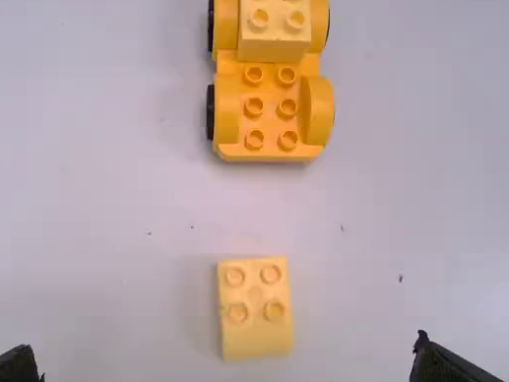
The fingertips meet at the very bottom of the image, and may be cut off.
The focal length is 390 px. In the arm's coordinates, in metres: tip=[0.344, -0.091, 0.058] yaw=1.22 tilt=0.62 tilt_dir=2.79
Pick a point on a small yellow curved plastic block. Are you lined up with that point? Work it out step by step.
Small yellow curved plastic block: at (255, 306)
Going straight down, the gripper lands at: (225, 331)
Gap right in the image ≈ 0.013 m
Gap up in the image ≈ 0.011 m
Image right, in the arm's axes = (cos(yaw), sin(yaw)) = (cos(1.22), sin(1.22)) = (0.344, 0.939)
Image up, in the arm's axes = (-sin(yaw), cos(yaw)) = (-0.939, 0.344)
Move = gap right * image right + gap up * image up = 0.013 * (0.344, 0.939) + 0.011 * (-0.939, 0.344) = (-0.006, 0.016) m
Target = tip + move = (0.344, -0.091) + (-0.006, 0.016) = (0.338, -0.075) m
Length of the move = sqrt((-0.006)^2 + 0.016^2) = 0.017 m
Lined up (within 0.02 m)? 0.017 < 0.02, so yes
